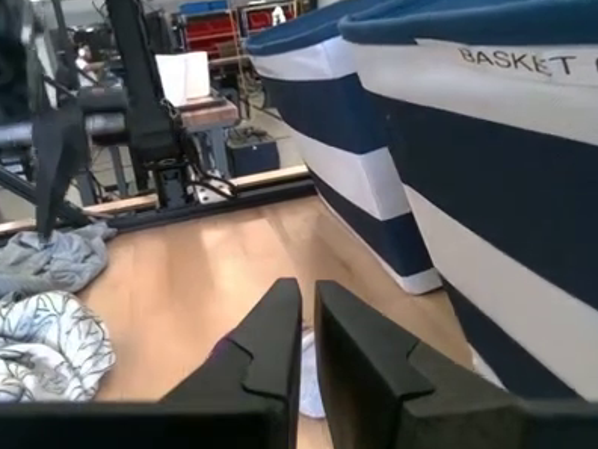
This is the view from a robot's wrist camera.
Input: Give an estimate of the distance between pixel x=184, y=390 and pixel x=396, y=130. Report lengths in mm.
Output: 235
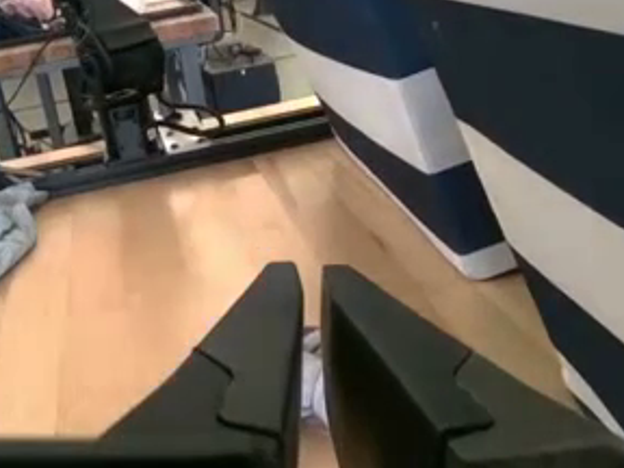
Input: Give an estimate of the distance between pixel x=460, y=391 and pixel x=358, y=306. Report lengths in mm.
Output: 23
